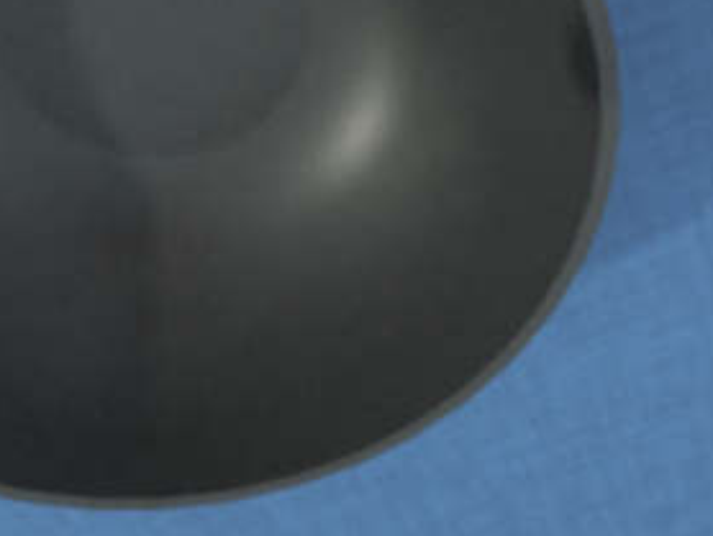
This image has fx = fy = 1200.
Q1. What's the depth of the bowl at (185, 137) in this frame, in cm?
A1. The bowl at (185, 137) sits 22.9 cm from the camera.

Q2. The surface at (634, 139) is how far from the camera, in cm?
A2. The surface at (634, 139) is at a depth of 24.7 cm.

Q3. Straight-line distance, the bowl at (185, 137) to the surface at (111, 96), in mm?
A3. The bowl at (185, 137) and the surface at (111, 96) are 15 mm apart.

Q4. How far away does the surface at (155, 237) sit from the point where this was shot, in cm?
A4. The camera is separated from the surface at (155, 237) by 23.5 cm.

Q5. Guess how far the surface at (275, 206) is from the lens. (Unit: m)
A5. The surface at (275, 206) appears at a camera distance of 0.235 m.

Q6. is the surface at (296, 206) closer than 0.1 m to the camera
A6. No.

